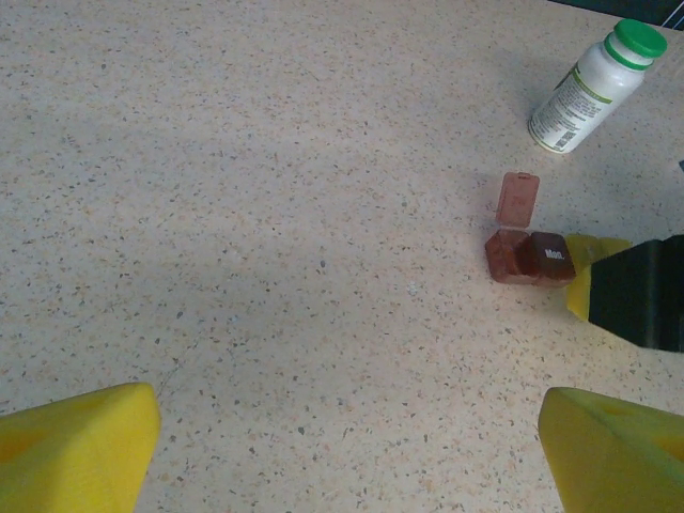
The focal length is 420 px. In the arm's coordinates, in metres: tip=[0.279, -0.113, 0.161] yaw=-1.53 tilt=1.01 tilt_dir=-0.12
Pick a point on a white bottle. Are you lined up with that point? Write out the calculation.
White bottle: pixel (606, 74)
Spot straight below the gripper: (278, 457)
Offset right in the image ≈ 0.220 m
Offset up in the image ≈ 0.265 m
Image right, in the arm's axes = (cos(yaw), sin(yaw)) = (cos(-1.53), sin(-1.53)) = (0.041, -0.999)
Image up, in the arm's axes = (-sin(yaw), cos(yaw)) = (0.999, 0.041)
Move = offset right × image right + offset up × image up = 0.220 × (0.041, -0.999) + 0.265 × (0.999, 0.041) = (0.274, -0.209) m
Target = tip + move = (0.279, -0.113) + (0.274, -0.209) = (0.553, -0.322) m
Distance to move = √(0.274² + (-0.209)²) = 0.345 m
Lined up (within 0.02 m)? 0.345 ≥ 0.02, so no
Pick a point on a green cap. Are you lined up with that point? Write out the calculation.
Green cap: pixel (635, 34)
Spot straight below the gripper: (278, 457)
Offset right in the image ≈ 0.228 m
Offset up in the image ≈ 0.279 m
Image right, in the arm's axes = (cos(yaw), sin(yaw)) = (cos(-1.53), sin(-1.53)) = (0.041, -0.999)
Image up, in the arm's axes = (-sin(yaw), cos(yaw)) = (0.999, 0.041)
Move = offset right × image right + offset up × image up = 0.228 × (0.041, -0.999) + 0.279 × (0.999, 0.041) = (0.288, -0.216) m
Target = tip + move = (0.279, -0.113) + (0.288, -0.216) = (0.567, -0.329) m
Distance to move = √(0.288² + (-0.216)²) = 0.360 m
Lined up (within 0.02 m)? 0.360 ≥ 0.02, so no
